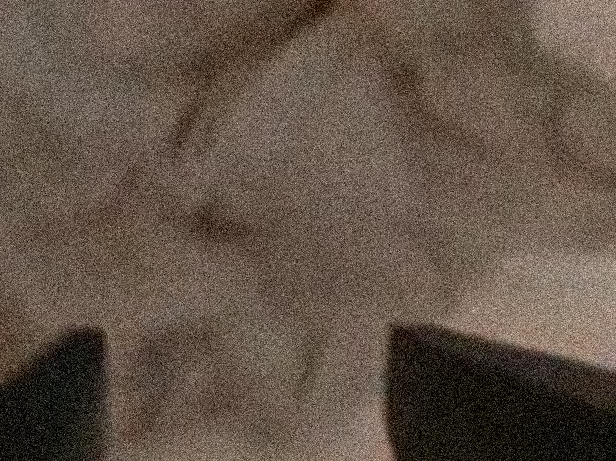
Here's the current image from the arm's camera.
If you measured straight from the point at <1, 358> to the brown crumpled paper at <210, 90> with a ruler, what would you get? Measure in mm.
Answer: 56 millimetres
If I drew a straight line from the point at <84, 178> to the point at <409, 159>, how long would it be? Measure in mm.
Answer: 52 millimetres
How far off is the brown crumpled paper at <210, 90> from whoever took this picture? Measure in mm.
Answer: 164 millimetres
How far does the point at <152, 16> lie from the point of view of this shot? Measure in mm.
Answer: 162 millimetres
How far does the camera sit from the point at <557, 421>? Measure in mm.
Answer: 80 millimetres
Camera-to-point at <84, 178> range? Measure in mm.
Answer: 164 millimetres
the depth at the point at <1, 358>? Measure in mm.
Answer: 166 millimetres
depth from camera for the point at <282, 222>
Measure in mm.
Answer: 167 millimetres
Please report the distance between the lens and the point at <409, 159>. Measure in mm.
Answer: 167 millimetres
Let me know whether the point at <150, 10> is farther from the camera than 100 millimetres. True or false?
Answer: true
